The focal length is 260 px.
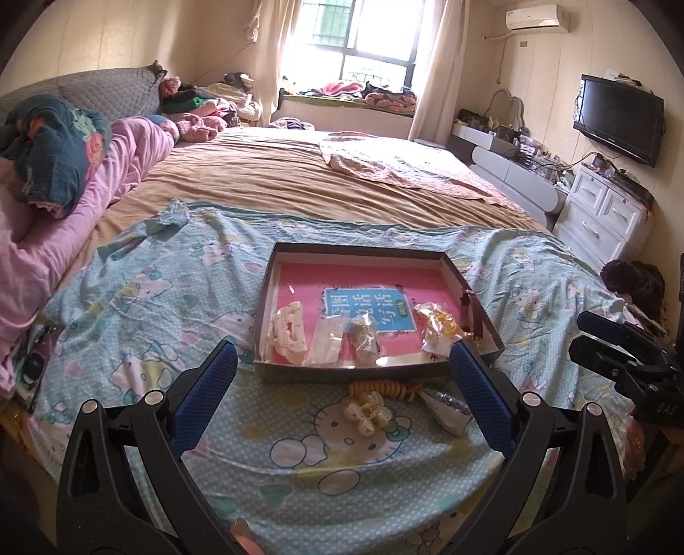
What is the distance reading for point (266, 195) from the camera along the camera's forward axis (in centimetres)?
64.6

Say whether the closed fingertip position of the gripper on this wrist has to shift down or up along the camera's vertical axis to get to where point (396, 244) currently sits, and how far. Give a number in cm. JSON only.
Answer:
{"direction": "up", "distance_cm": 9.1}

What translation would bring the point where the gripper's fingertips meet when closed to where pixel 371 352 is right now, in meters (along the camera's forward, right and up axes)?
(0.148, 0.033, -0.053)

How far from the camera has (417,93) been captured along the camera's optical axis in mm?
2364

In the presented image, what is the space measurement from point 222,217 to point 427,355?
491 millimetres

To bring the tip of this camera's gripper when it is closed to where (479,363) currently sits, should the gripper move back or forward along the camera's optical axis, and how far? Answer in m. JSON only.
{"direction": "back", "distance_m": 0.044}

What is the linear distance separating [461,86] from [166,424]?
3308 millimetres

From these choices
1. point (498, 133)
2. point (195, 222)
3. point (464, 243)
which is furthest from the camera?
point (498, 133)

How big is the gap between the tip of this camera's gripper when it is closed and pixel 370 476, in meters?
0.160

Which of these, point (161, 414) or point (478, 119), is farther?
point (478, 119)

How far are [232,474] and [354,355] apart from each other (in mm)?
192

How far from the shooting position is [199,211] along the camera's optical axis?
1.788ft

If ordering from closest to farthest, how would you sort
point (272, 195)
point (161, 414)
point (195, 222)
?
point (161, 414) < point (195, 222) < point (272, 195)

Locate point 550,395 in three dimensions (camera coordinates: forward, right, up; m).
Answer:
(0.244, 0.284, -0.168)

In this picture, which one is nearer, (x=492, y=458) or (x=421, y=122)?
(x=492, y=458)

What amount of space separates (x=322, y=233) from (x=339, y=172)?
1.344 ft

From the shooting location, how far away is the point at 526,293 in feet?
1.422

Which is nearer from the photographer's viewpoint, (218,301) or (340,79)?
(218,301)

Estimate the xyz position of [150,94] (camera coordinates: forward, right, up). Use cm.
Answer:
(117.7, -136.6, 127.3)

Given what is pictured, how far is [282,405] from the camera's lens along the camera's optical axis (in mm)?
237

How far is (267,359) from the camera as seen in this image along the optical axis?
0.274 meters

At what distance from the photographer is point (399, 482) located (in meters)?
0.182

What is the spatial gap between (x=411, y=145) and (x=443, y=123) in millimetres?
1363

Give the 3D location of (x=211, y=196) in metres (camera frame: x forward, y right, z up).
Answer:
(0.612, -0.340, 0.200)

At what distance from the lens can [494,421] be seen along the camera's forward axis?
0.066 m

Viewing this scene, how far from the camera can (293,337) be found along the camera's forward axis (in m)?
0.280

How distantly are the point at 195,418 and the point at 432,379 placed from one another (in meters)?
0.280
